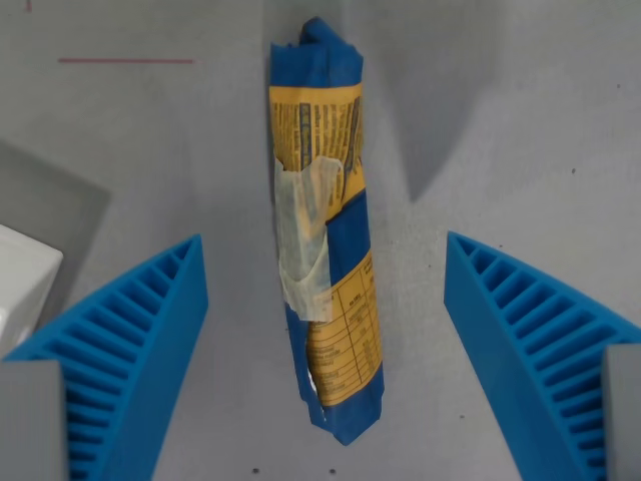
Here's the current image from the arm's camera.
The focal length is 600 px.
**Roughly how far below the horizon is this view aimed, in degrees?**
65

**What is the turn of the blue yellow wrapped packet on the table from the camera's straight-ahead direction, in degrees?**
5

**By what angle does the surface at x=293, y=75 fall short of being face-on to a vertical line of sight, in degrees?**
49

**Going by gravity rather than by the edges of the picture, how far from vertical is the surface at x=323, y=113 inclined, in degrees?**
85

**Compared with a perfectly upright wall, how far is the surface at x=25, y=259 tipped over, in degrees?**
2

